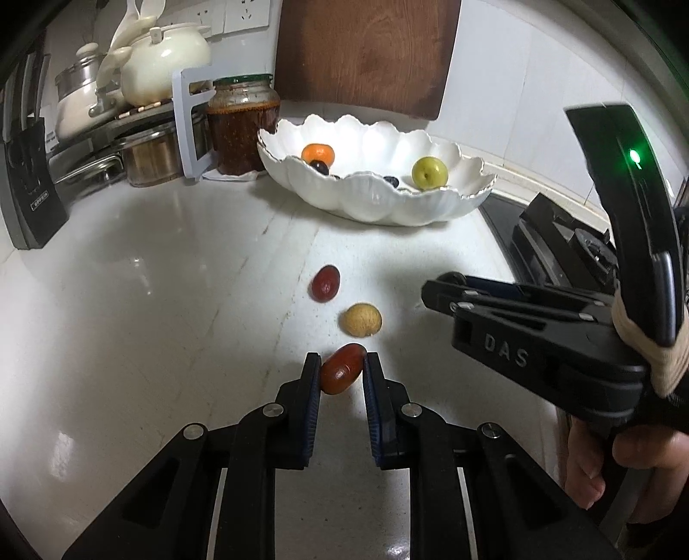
Question: If a cord tied at the lens exactly reached the red oblong fruit near x=340, y=376, would it be too short for the dark red fruit near x=326, y=283?
Answer: Yes.

Question: If they were exactly equal in size, which would fill less of the frame: the dark red fruit near x=326, y=283 or the red oblong fruit near x=340, y=376?
Answer: The dark red fruit.

